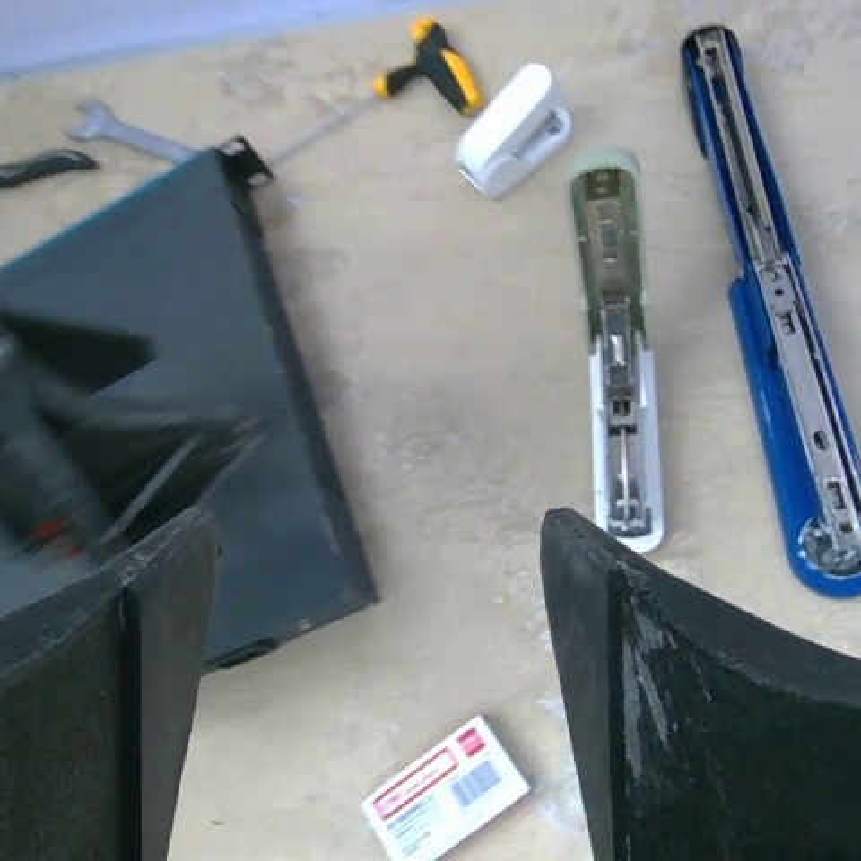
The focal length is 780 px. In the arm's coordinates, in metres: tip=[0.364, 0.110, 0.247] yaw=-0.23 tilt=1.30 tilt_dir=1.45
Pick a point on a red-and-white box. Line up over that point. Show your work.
Red-and-white box: at (460, 784)
Where the gripper would land: (567, 655)
Offset right in the picture ~ -0.048 m
Offset up in the picture ~ -0.053 m
Picture right, in the arm's axes = (cos(yaw), sin(yaw)) = (cos(-0.23), sin(-0.23)) = (0.974, -0.228)
Picture up, in the arm's axes = (-sin(yaw), cos(yaw)) = (0.228, 0.974)
Move = offset right * picture right + offset up * picture up = -0.048 * (0.974, -0.228) + (-0.053) * (0.228, 0.974) = (-0.059, -0.041) m
Goal = tip + move = (0.364, 0.110) + (-0.059, -0.041) = (0.305, 0.069) m
Distance to move = sqrt((-0.059)**2 + (-0.041)**2) = 0.072 m
Lined up before moving (within 0.02 m)? 0.072 >= 0.02, so no
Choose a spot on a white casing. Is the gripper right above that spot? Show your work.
White casing: at (517, 133)
Where the gripper would land: (567, 655)
Offset right in the picture ~ 0.002 m
Offset up in the picture ~ 0.263 m
Picture right, in the arm's axes = (cos(yaw), sin(yaw)) = (cos(-0.23), sin(-0.23)) = (0.974, -0.228)
Picture up, in the arm's axes = (-sin(yaw), cos(yaw)) = (0.228, 0.974)
Move = offset right * picture right + offset up * picture up = 0.002 * (0.974, -0.228) + 0.263 * (0.228, 0.974) = (0.062, 0.256) m
Goal = tip + move = (0.364, 0.110) + (0.062, 0.256) = (0.426, 0.366) m
Distance to move = sqrt(0.062**2 + 0.256**2) = 0.263 m
Lined up (within 0.02 m)? 0.263 >= 0.02, so no
